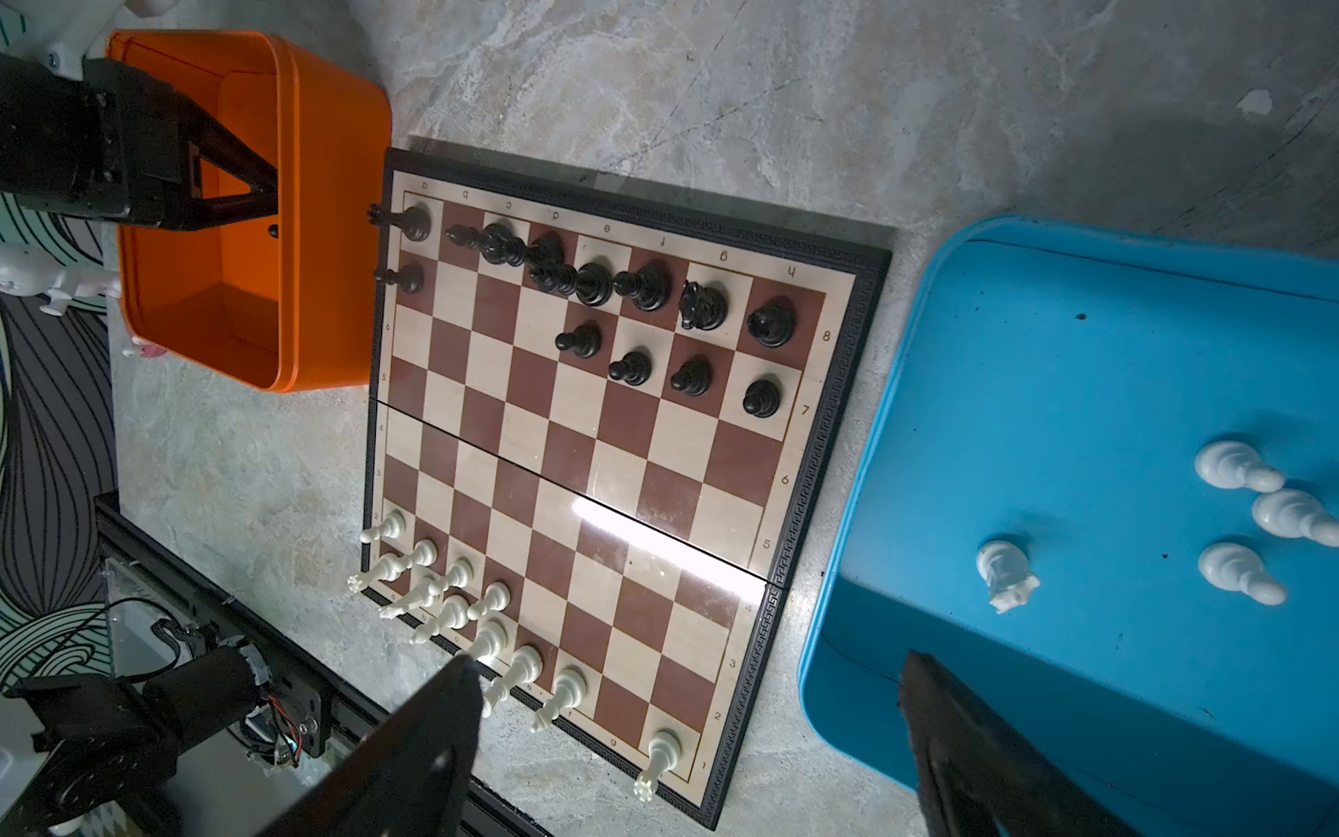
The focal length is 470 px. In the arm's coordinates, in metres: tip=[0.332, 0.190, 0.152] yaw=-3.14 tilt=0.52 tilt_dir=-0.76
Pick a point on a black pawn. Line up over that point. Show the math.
Black pawn: at (760, 396)
Where the gripper would land: (792, 499)
Offset right in the image ~ -0.011 m
Offset up in the image ~ 0.045 m
Image right, in the arm's axes = (cos(yaw), sin(yaw)) = (cos(-3.14), sin(-3.14)) = (-1.000, -0.002)
Image up, in the arm's axes = (-sin(yaw), cos(yaw)) = (0.002, -1.000)
Move = offset right * image right + offset up * image up = -0.011 * (-1.000, -0.002) + 0.045 * (0.002, -1.000) = (0.011, -0.045) m
Goal = tip + move = (0.332, 0.190) + (0.011, -0.045) = (0.343, 0.145) m
Length of the move = sqrt(0.011**2 + (-0.045)**2) = 0.046 m
Lined up before the move (within 0.02 m)? 0.046 >= 0.02, so no
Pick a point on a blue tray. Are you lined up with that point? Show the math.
Blue tray: at (1095, 350)
Where the gripper would land: (792, 499)
Offset right in the image ~ 0.108 m
Offset up in the image ~ 0.062 m
Image right, in the arm's axes = (cos(yaw), sin(yaw)) = (cos(-3.14), sin(-3.14)) = (-1.000, -0.002)
Image up, in the arm's axes = (-sin(yaw), cos(yaw)) = (0.002, -1.000)
Move = offset right * image right + offset up * image up = 0.108 * (-1.000, -0.002) + 0.062 * (0.002, -1.000) = (-0.108, -0.062) m
Goal = tip + move = (0.332, 0.190) + (-0.108, -0.062) = (0.224, 0.128) m
Length of the move = sqrt((-0.108)**2 + (-0.062)**2) = 0.125 m
Lined up (within 0.02 m)? 0.125 >= 0.02, so no
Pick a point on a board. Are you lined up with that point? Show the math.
Board: at (621, 498)
Where the gripper would land: (792, 499)
Offset right in the image ~ -0.088 m
Offset up in the image ~ -0.009 m
Image right, in the arm's axes = (cos(yaw), sin(yaw)) = (cos(-3.14), sin(-3.14)) = (-1.000, -0.002)
Image up, in the arm's axes = (-sin(yaw), cos(yaw)) = (0.002, -1.000)
Move = offset right * image right + offset up * image up = -0.088 * (-1.000, -0.002) + (-0.009) * (0.002, -1.000) = (0.088, 0.009) m
Goal = tip + move = (0.332, 0.190) + (0.088, 0.009) = (0.420, 0.199) m
Length of the move = sqrt(0.088**2 + 0.009**2) = 0.088 m
Lined up (within 0.02 m)? 0.088 >= 0.02, so no
